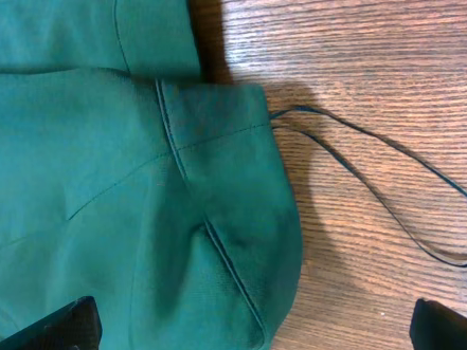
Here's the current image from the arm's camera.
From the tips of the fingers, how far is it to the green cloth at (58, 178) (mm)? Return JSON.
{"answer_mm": 171}
